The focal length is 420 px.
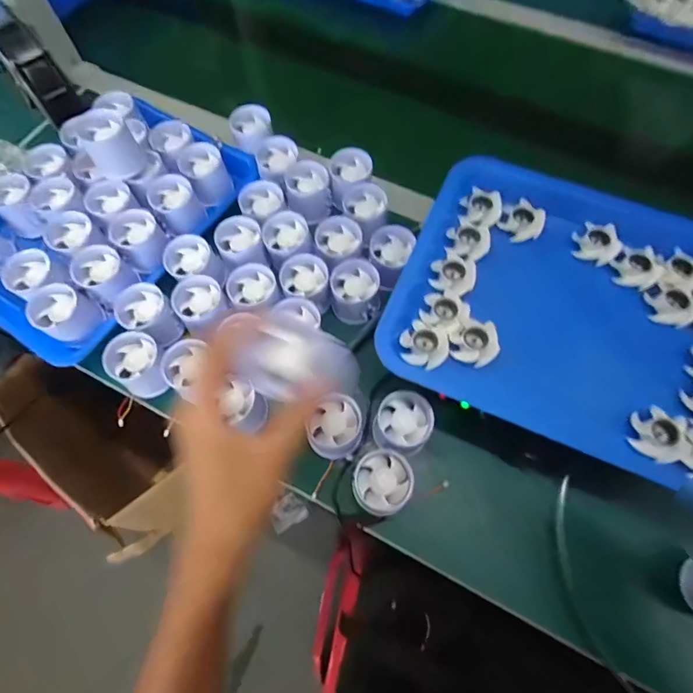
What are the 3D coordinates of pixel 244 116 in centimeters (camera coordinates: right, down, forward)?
(-13.1, -29.7, 54.0)

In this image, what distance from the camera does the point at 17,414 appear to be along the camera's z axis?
0.820 metres

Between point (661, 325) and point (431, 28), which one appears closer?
point (661, 325)

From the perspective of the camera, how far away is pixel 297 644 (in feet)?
3.346

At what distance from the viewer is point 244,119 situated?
1.776 ft

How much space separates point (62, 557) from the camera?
5.882ft

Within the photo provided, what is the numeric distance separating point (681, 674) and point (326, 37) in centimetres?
101.7

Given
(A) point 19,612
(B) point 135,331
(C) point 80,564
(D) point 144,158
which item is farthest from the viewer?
(C) point 80,564

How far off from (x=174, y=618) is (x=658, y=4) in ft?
3.247

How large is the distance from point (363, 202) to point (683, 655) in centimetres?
52.9

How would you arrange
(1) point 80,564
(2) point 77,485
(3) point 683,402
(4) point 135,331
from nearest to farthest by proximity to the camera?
1. (3) point 683,402
2. (4) point 135,331
3. (2) point 77,485
4. (1) point 80,564

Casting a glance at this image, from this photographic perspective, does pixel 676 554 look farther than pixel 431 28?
No

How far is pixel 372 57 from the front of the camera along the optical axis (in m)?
0.778

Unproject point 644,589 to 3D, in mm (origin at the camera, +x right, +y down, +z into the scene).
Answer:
(269, 219, 377)

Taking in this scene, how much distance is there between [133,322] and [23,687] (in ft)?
6.456

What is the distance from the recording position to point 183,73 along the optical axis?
1041 millimetres

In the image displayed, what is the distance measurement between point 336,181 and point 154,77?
86.6 cm

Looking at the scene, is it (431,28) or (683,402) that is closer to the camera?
(683,402)

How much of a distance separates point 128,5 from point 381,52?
589 millimetres

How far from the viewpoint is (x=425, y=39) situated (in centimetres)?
72.1

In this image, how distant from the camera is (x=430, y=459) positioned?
0.422 m

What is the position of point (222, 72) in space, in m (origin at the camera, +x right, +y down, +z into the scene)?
(-0.311, -0.689, 1.050)

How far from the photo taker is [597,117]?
33.61 inches
